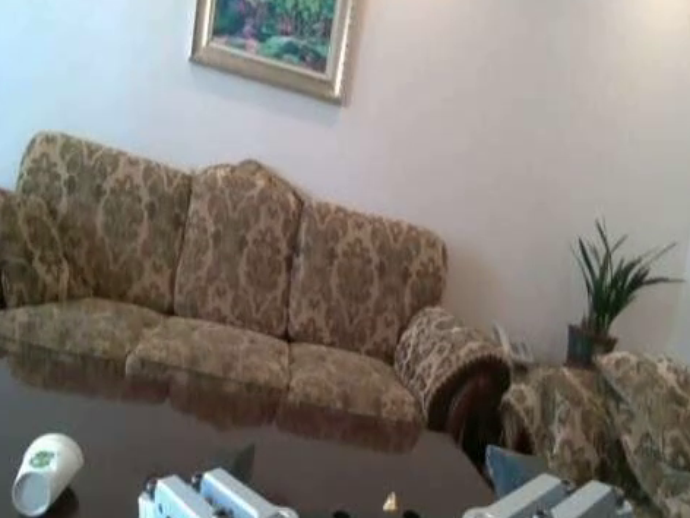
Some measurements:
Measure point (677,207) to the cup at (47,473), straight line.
342 centimeters
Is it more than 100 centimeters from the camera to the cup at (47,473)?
No
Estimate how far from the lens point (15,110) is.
248 centimeters
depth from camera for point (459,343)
190 centimeters
